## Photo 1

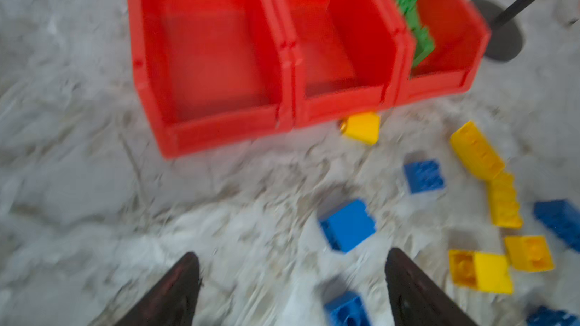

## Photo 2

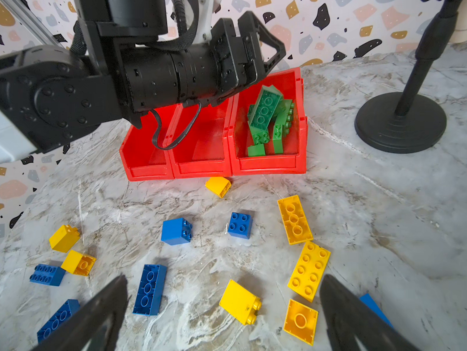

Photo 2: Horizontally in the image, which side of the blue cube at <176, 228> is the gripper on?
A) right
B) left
A)
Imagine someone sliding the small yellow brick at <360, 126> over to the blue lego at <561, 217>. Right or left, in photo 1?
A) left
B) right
B)
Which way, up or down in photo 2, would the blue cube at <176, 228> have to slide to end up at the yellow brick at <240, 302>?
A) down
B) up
A)
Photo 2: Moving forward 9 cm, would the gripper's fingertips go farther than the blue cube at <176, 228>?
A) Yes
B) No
B)
